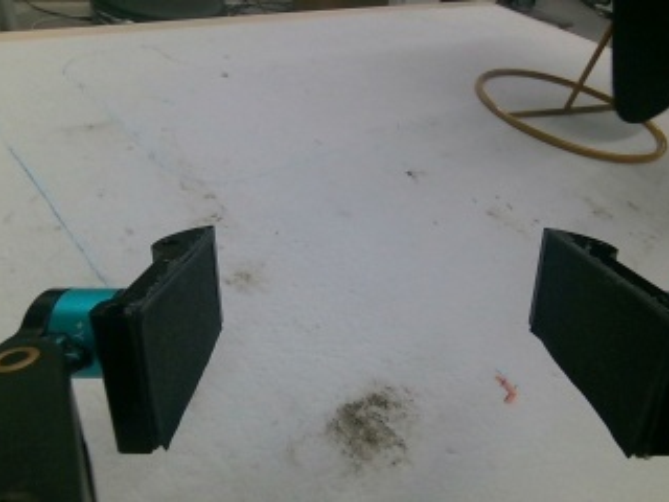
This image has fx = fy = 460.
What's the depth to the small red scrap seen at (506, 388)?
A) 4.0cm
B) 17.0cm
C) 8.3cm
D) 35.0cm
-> B
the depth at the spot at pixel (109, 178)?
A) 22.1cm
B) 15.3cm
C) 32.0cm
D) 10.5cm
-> A
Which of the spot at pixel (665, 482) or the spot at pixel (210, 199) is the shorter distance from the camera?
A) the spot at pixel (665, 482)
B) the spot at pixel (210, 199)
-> A
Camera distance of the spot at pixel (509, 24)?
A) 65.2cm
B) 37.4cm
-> A
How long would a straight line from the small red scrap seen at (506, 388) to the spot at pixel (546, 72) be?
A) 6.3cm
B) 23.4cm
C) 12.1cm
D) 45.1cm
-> D
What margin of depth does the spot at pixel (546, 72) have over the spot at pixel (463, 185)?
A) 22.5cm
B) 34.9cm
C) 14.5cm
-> A
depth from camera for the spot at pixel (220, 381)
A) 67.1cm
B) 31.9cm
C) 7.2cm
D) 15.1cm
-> D
